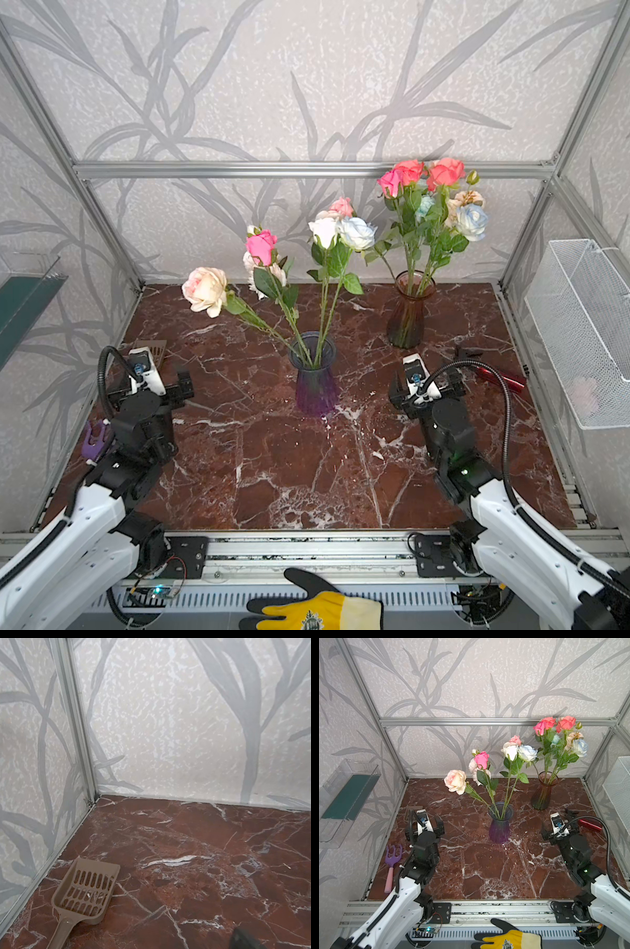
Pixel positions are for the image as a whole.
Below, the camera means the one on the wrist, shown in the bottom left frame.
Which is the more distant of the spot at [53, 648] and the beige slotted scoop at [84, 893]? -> spot at [53, 648]
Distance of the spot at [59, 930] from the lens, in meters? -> 0.298
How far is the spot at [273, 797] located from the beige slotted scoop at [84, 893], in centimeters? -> 45.6
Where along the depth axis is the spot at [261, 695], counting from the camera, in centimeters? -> 49.9
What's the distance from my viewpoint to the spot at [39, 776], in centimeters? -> 46.5
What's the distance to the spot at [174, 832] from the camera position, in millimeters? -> 494
